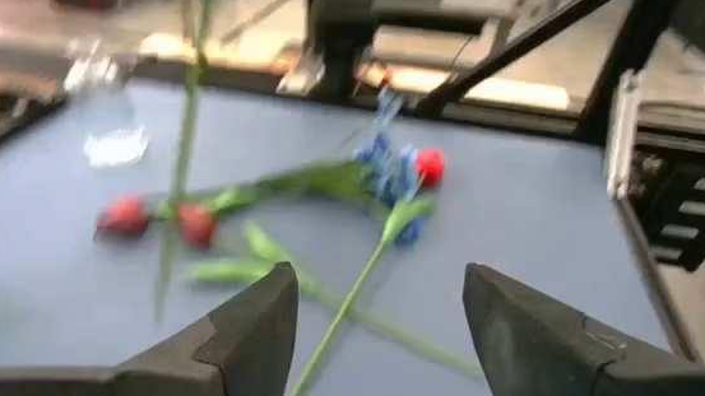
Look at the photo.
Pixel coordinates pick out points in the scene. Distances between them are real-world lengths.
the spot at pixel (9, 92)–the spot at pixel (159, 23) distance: 325 cm
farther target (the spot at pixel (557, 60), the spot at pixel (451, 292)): the spot at pixel (557, 60)
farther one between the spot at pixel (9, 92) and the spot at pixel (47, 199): the spot at pixel (9, 92)
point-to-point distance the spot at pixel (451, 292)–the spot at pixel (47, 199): 42 cm
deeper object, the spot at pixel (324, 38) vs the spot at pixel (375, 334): the spot at pixel (324, 38)
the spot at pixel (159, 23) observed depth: 331 cm
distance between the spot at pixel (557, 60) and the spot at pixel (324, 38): 265 cm
